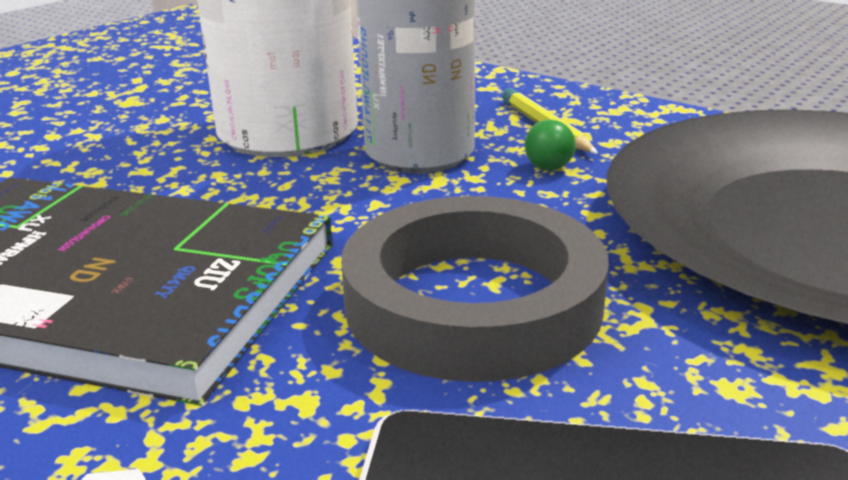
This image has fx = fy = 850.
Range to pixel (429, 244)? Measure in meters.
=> 0.382
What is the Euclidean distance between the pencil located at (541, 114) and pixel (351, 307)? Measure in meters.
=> 0.247
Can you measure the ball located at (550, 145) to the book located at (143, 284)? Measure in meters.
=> 0.224
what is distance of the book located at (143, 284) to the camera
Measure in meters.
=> 0.343
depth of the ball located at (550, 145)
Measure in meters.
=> 0.458
